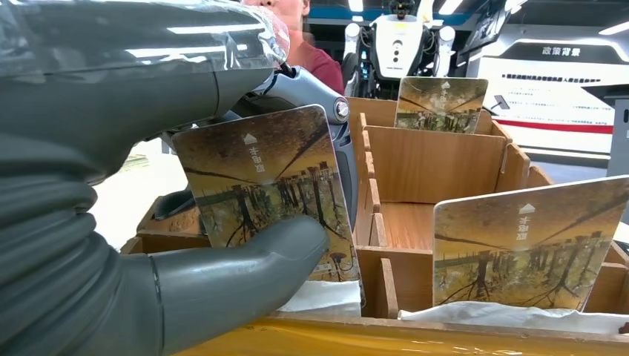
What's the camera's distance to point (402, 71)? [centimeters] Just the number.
181.5
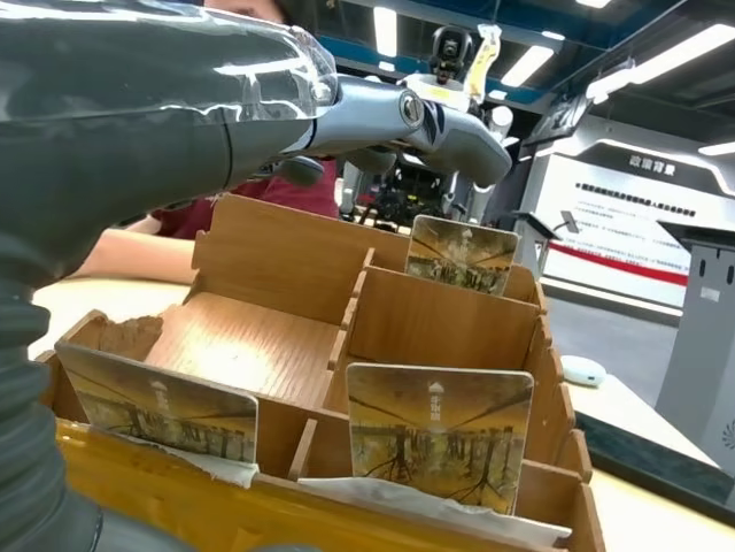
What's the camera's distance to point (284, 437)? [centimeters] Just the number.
17.2
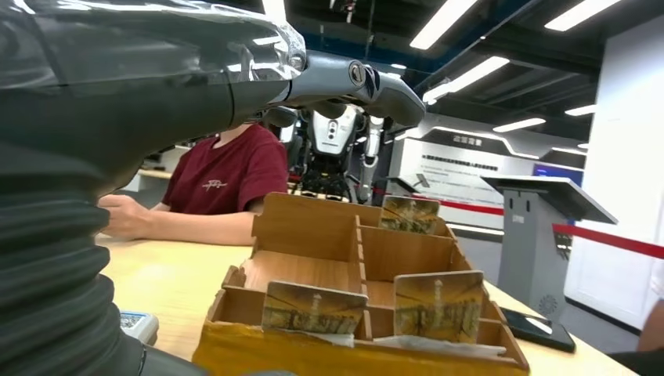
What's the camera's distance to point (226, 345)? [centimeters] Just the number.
18.9
